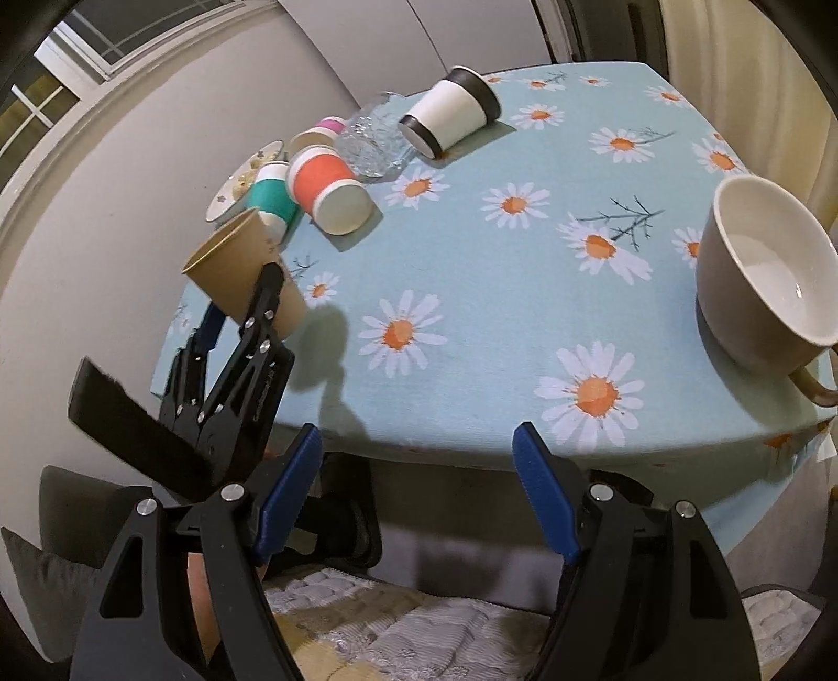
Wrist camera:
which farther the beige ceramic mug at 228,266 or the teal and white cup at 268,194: The teal and white cup
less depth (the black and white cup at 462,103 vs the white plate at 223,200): The black and white cup
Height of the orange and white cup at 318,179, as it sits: 0.068 meters
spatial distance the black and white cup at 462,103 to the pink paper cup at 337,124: 0.205 meters
